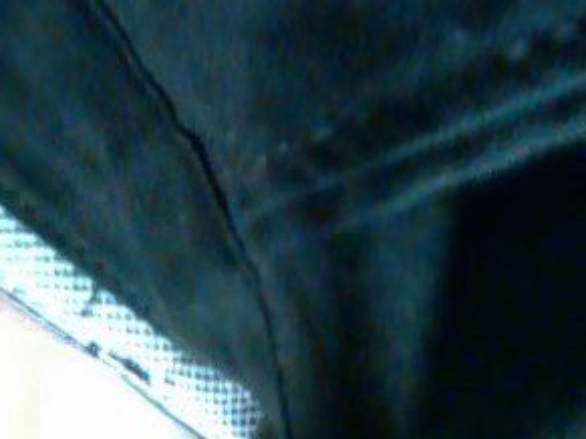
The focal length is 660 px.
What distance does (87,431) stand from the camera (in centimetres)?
25.4

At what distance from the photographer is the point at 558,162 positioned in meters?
0.132

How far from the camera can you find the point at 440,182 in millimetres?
134

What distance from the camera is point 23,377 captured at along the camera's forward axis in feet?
0.733

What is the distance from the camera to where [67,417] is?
0.245 m

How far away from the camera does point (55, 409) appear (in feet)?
0.786

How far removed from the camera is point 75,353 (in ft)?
0.684
